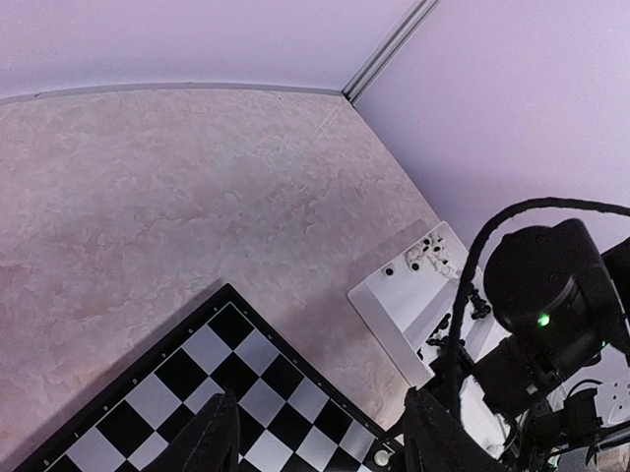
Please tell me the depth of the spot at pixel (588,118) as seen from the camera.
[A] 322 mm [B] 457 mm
[B] 457 mm
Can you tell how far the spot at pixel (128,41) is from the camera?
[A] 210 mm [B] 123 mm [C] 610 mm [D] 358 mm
[D] 358 mm
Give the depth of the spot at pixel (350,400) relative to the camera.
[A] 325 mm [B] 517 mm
[A] 325 mm
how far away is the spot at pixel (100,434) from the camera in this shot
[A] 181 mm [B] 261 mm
[A] 181 mm
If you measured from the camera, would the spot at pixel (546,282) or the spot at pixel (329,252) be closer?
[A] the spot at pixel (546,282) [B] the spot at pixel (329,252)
[A] the spot at pixel (546,282)
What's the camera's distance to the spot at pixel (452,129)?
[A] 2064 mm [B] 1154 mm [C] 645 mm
[C] 645 mm
